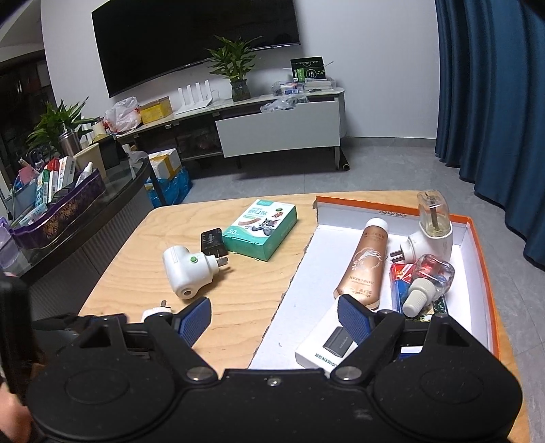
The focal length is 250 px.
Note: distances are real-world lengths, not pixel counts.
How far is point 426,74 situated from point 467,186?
0.793 metres

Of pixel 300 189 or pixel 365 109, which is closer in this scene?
pixel 300 189

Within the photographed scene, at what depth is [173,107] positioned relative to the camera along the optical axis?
5.002ft

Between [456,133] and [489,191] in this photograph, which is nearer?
[489,191]

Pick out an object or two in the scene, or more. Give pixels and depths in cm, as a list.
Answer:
- orange-rimmed box (477,273): 22.7 cm

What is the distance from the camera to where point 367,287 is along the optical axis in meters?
0.266

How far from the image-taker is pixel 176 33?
113.9 cm

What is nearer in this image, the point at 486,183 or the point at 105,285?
the point at 105,285

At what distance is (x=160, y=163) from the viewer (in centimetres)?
120.7

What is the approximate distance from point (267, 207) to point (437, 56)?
1710 millimetres

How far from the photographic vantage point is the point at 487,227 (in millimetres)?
843

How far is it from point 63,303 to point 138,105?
151.6 centimetres

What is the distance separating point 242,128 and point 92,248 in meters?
0.934

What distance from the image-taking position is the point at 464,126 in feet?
3.558

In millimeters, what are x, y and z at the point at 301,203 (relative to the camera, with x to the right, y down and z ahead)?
(48, -66, 447)

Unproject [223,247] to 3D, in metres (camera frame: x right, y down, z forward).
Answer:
(-0.073, 0.009, 0.365)

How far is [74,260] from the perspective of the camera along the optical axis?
1.494ft

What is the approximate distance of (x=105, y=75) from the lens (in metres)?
1.295
